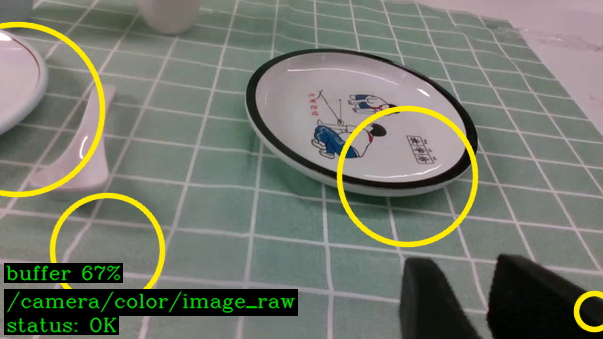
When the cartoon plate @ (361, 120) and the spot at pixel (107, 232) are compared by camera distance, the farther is the cartoon plate @ (361, 120).
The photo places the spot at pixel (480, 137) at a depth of 16 inches.
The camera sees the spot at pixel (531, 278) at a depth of 4 inches.
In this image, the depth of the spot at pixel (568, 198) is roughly 14 inches.
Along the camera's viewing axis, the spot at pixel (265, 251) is 10 inches out.
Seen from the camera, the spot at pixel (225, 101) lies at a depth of 15 inches.
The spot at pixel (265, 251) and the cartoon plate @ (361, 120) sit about 6 inches from each other.
